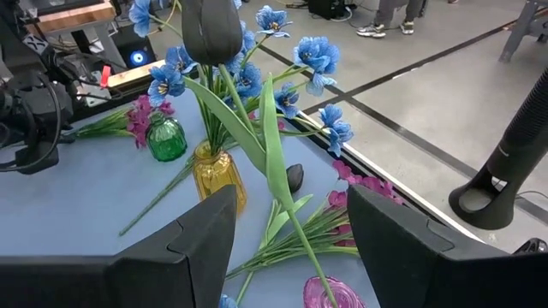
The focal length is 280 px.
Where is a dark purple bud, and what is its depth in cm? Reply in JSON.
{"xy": [210, 31], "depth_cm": 16.8}
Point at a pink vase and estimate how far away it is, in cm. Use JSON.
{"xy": [330, 294], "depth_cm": 23.4}
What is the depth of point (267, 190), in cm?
43.1
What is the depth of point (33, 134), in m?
0.442
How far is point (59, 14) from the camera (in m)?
1.353
